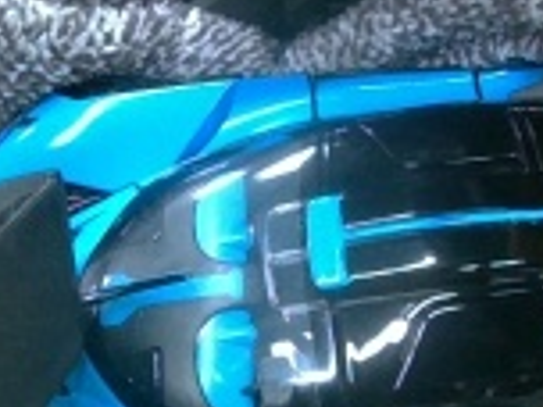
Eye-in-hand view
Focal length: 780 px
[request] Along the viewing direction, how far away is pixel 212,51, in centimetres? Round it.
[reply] Approximately 12 cm.
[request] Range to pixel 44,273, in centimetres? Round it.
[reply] Approximately 8 cm.
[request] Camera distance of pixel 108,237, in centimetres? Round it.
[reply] Approximately 10 cm.
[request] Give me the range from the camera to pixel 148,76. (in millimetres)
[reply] Approximately 115 mm.
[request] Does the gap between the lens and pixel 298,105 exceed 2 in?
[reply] Yes.
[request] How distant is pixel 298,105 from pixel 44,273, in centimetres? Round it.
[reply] Approximately 4 cm.
